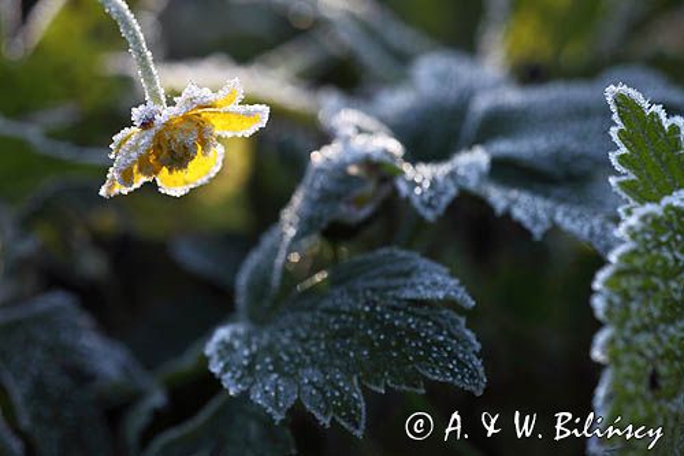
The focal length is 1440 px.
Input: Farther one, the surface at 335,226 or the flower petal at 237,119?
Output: The surface at 335,226
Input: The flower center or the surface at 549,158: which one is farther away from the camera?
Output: The surface at 549,158
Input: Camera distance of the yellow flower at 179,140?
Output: 190 millimeters
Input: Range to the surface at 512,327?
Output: 266 millimeters
